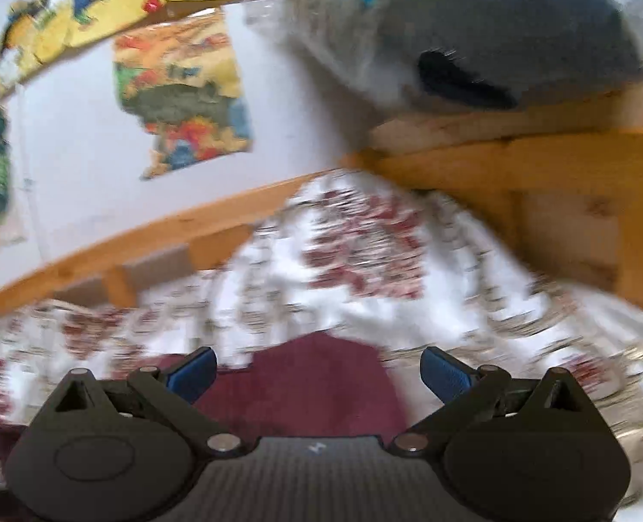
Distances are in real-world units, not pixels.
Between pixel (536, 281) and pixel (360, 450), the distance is 0.259 meters.
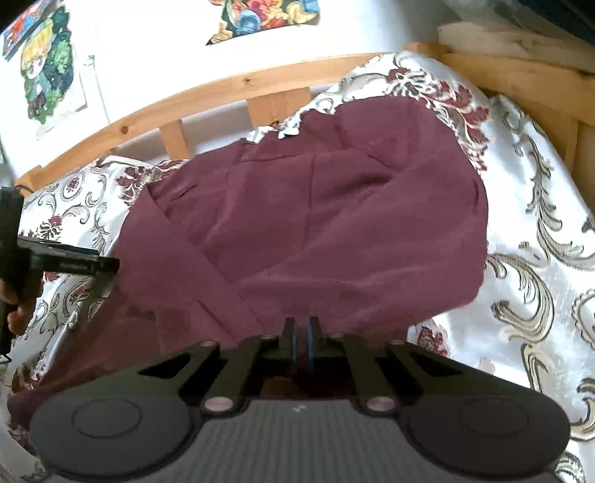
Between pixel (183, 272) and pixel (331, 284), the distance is 0.159 meters.
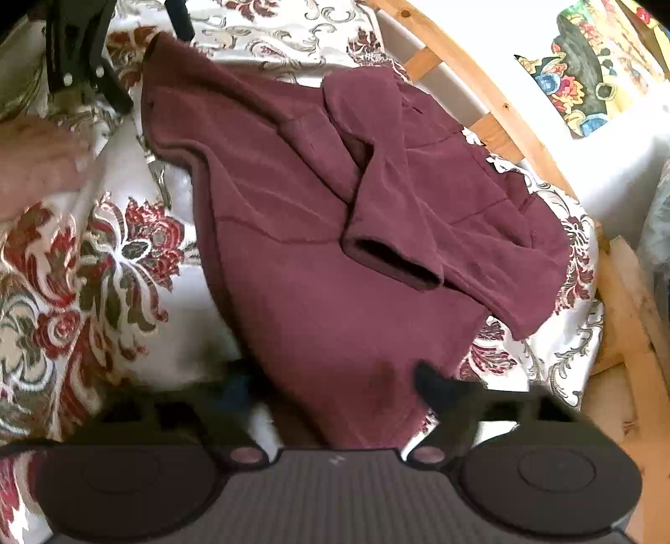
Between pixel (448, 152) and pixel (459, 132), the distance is 0.143 meters.
